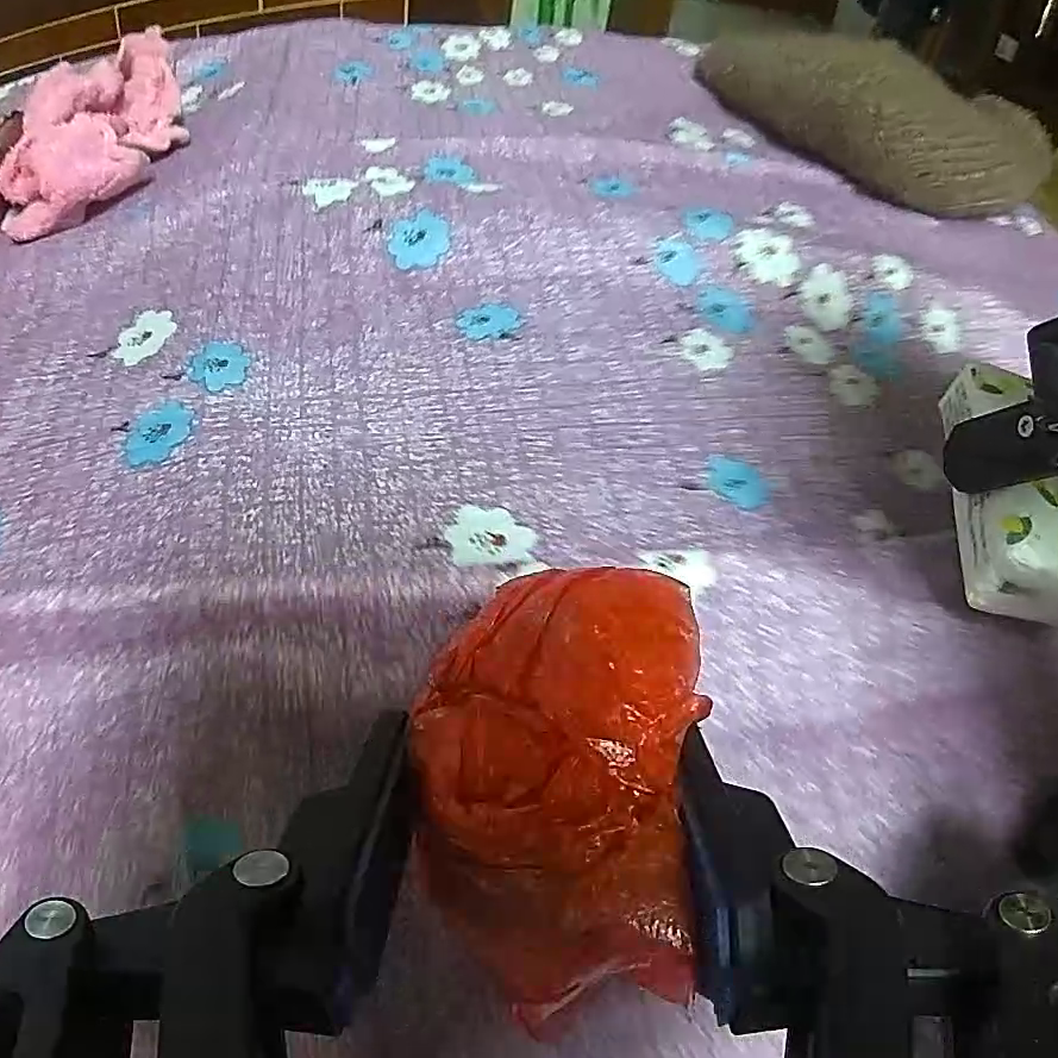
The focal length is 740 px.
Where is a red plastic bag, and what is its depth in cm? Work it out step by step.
Pixel: (553, 714)
Endpoints: (422, 814), (676, 794)
Apparent size = sqrt((676 - 422)^2 + (814 - 794)^2) = 255 px
Actual size ≈ 3.6 cm
Distance = focal length * actual size / apparent size = 740 * 3.6 / 255 = 10.4 cm
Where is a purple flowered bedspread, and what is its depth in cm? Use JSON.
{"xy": [117, 520], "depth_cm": 17.0}
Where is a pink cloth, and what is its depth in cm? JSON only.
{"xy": [91, 123], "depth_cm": 25.4}
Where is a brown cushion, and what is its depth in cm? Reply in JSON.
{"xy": [857, 107], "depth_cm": 31.6}
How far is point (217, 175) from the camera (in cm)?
27.2
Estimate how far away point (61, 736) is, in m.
0.14
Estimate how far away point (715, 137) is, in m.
0.35
